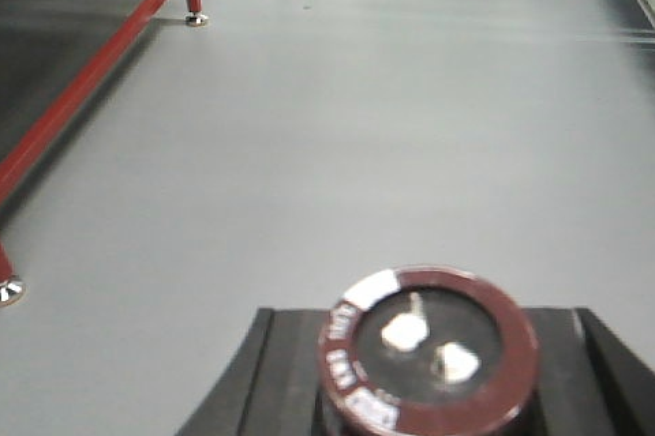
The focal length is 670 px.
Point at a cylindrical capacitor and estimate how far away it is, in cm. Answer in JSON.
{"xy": [427, 353], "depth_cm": 9.8}
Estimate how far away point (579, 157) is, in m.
1.96
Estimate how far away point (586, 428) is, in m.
0.10
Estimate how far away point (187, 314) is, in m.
1.44
